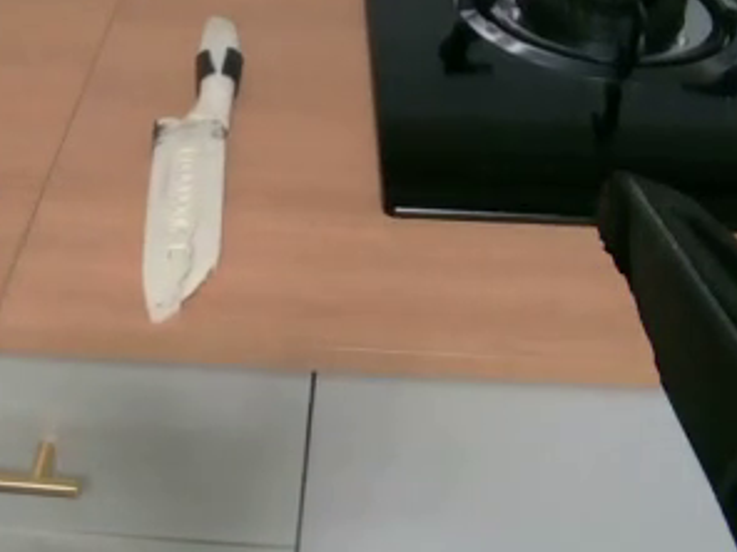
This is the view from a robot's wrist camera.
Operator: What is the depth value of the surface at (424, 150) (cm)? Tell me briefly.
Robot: Relative to the camera, the surface at (424, 150) sits at a depth of 50.9 cm.
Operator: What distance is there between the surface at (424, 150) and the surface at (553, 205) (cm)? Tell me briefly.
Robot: The distance from the surface at (424, 150) to the surface at (553, 205) is 8.3 cm.
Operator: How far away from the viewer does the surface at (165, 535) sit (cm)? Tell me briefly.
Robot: The camera is separated from the surface at (165, 535) by 58.2 cm.
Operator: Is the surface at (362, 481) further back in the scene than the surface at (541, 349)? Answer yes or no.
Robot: yes
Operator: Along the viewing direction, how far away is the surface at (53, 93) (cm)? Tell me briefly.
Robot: The surface at (53, 93) lies at roughly 51.4 cm from the camera.
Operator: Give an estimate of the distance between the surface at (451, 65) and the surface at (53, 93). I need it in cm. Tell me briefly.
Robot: The estimated distance from the surface at (53, 93) to the surface at (451, 65) is 27.7 cm.
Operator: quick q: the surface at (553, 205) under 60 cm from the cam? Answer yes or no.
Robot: yes
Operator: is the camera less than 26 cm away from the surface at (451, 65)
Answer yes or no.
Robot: no
